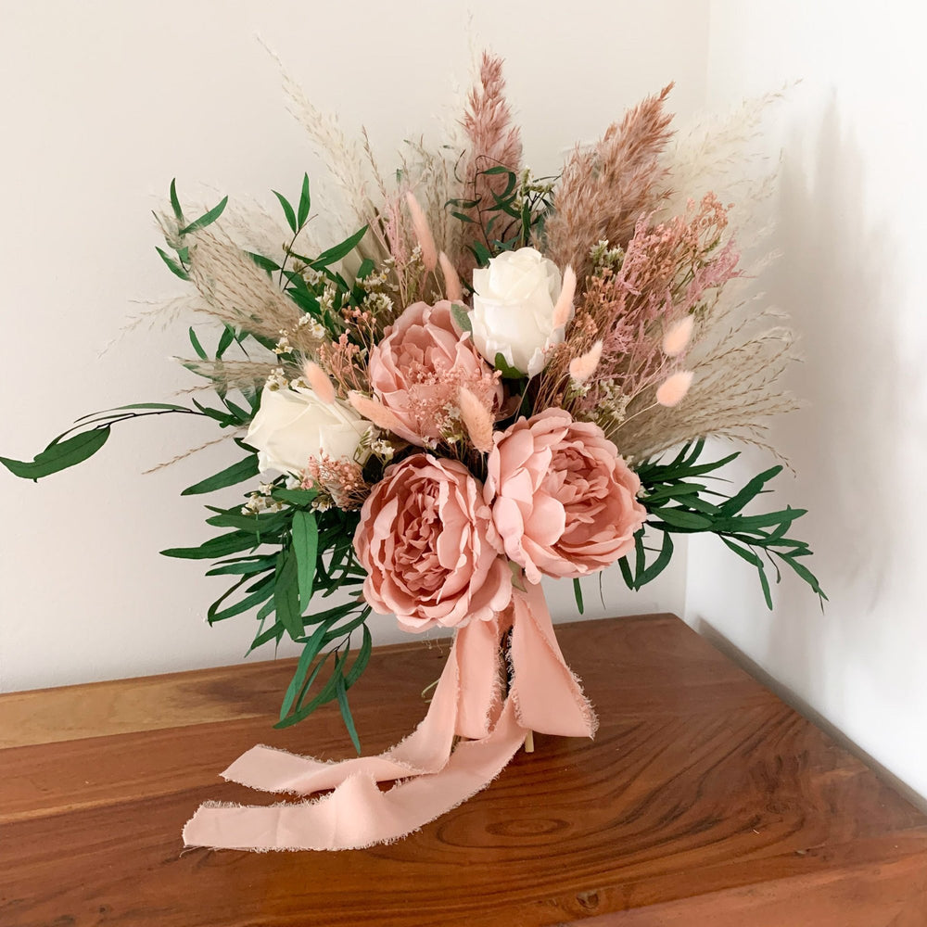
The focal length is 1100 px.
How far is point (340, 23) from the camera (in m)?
0.851
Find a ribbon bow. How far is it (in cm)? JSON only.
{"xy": [417, 752], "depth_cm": 76.0}
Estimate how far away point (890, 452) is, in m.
0.741
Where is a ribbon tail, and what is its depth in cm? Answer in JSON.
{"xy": [361, 805], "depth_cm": 69.5}
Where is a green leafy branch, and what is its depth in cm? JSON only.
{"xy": [289, 588], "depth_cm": 68.8}
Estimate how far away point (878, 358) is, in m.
0.745
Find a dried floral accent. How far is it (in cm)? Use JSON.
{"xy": [640, 316], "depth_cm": 69.4}
